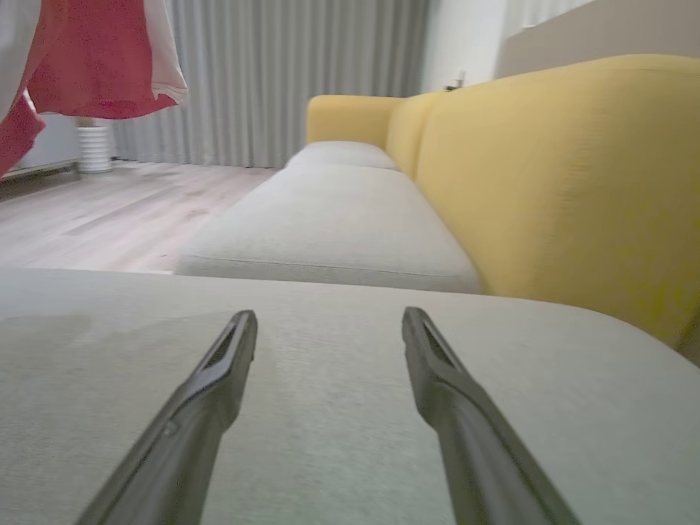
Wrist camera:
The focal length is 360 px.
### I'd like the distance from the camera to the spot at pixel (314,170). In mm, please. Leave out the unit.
1310

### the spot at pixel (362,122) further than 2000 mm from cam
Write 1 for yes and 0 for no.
1

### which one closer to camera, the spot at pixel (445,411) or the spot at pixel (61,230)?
spot at pixel (445,411)

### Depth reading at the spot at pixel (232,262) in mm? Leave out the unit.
605

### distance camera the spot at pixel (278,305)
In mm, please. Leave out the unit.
375

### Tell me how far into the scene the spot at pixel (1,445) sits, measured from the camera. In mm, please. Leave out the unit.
186

